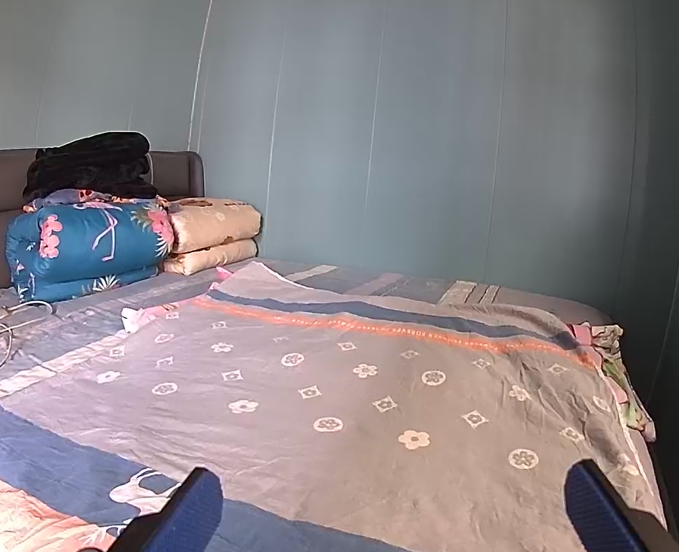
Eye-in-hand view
Distance of the bed at (365, 433) relative to pixel (581, 272), in meters? approx. 1.45 m
Pixel (661, 469) and pixel (581, 272): how much farther off is the second one, in meters? approx. 0.54 m
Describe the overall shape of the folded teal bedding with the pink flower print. A thick, rounded rectangular bundle
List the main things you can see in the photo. There is a bed with a patterned sheet spread over it, folded teal and cream bedding, a dark fluffy bundle, a pale cable, a headboard, a blue-green wall and two gripper fingers.
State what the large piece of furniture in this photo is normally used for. Sleeping or resting on
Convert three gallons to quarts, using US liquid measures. Three US gallons equal 12 quarts.
